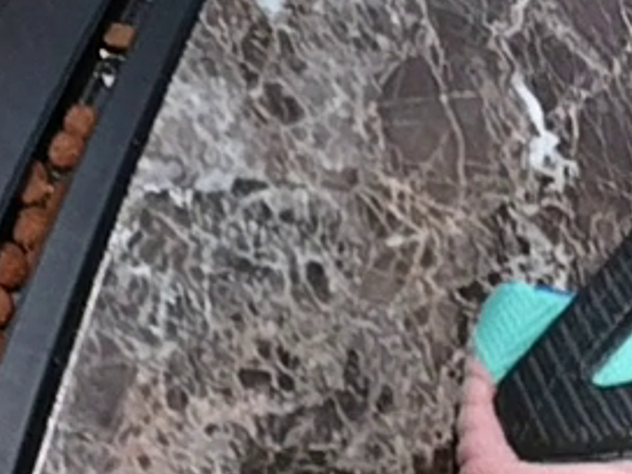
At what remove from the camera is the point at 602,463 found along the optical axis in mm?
116

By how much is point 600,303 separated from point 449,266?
0.04 meters

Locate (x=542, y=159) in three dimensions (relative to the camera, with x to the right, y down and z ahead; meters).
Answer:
(0.052, -0.018, 0.177)

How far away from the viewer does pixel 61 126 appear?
0.15 metres

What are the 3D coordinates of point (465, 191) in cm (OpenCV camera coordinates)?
(3.2, -1.0, 16.6)

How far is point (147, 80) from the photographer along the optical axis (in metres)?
0.16

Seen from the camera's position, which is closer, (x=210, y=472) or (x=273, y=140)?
(x=210, y=472)

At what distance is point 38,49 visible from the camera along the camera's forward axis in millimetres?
153

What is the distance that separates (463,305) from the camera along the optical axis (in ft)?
0.50

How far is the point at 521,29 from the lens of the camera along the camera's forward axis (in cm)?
19.7

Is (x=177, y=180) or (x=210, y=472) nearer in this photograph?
(x=210, y=472)

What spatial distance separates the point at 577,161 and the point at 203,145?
8.7 cm

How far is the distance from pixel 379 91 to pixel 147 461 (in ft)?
0.31

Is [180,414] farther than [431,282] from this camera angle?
No

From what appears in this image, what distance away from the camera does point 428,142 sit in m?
0.17

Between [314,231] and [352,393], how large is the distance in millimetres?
32

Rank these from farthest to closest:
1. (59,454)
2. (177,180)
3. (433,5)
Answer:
1. (433,5)
2. (177,180)
3. (59,454)

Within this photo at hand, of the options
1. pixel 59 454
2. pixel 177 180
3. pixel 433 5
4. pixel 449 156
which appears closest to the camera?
pixel 59 454

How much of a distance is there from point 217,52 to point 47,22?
37 millimetres

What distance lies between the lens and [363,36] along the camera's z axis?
0.588 feet

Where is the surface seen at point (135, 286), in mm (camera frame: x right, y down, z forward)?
(-31, 9, 136)

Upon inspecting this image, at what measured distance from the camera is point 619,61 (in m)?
0.20
